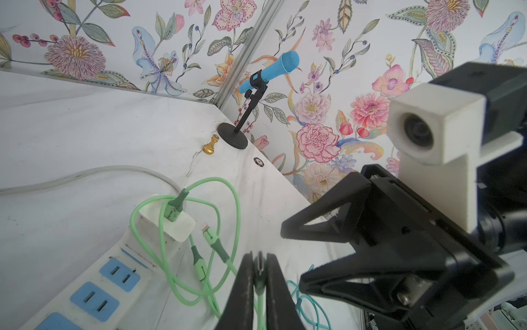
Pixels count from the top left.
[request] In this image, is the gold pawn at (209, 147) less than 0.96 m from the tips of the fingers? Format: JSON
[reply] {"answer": true}
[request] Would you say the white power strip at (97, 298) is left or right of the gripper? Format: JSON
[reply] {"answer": "left"}
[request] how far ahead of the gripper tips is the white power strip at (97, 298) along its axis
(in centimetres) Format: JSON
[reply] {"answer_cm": 2.8}
